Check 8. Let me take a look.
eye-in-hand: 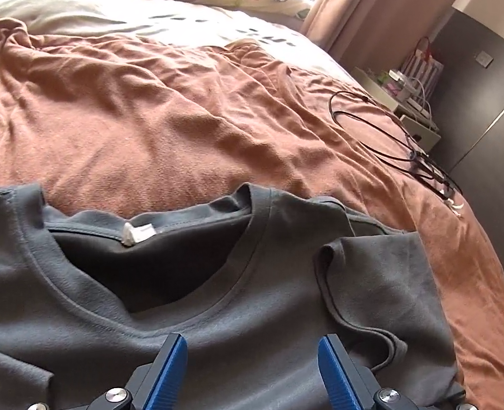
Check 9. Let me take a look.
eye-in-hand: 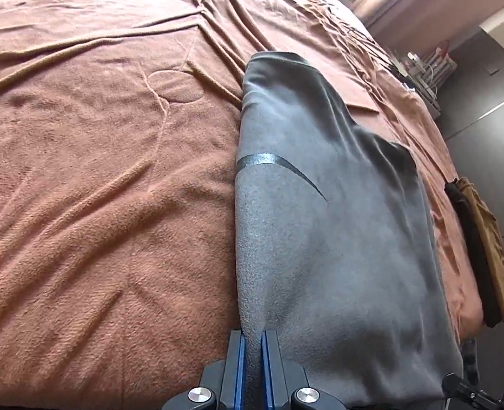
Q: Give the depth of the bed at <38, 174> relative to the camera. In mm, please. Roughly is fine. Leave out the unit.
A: 137
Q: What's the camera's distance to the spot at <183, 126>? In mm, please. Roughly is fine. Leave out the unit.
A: 220
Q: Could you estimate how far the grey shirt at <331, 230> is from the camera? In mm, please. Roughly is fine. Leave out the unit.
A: 198
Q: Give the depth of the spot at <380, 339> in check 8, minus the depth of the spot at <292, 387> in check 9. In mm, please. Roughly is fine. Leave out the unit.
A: 113
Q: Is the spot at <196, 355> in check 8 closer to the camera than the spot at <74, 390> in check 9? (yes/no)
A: No.
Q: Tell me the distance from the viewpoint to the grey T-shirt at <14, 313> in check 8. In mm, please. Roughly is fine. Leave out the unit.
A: 113
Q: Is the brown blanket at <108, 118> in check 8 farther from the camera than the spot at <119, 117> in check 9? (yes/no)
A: Yes.
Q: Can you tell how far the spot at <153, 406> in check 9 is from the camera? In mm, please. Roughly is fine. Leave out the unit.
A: 110
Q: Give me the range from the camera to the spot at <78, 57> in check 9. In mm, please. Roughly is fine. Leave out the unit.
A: 201
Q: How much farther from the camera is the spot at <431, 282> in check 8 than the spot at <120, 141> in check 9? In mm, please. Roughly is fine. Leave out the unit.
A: 72
